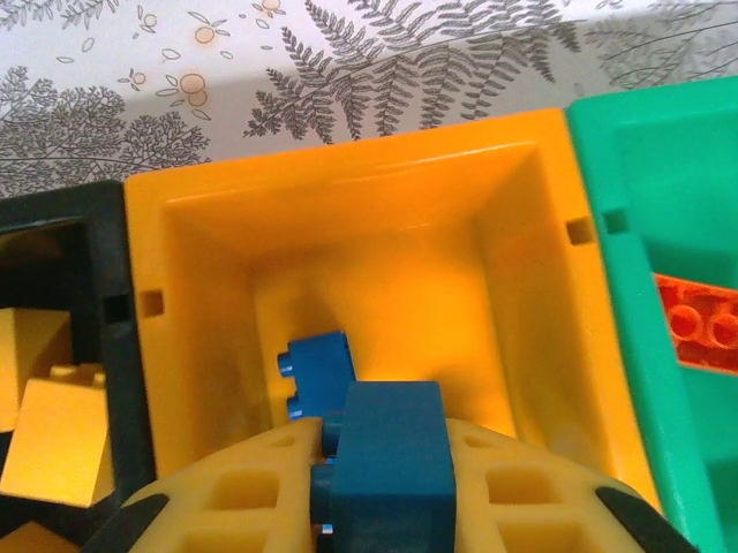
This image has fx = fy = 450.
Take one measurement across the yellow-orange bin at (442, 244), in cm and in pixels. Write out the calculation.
Real span ≈ 11.9 cm
Edge pixels: (145, 378), (609, 305)
Span in the image = √((609 − 145)² + (378 − 305)²) = 470 px
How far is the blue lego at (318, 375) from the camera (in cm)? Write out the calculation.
Real span ≈ 2.0 cm
Edge pixels: (295, 380), (353, 369)
Span in the image = √((353 − 295)² + (380 − 369)²) = 59 px
Depth = focal length × real span / span in the image = 450 × 2.0 / 59 = 15.3 cm
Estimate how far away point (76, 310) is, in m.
0.187
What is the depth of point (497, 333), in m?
0.186
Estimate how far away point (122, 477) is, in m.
0.109
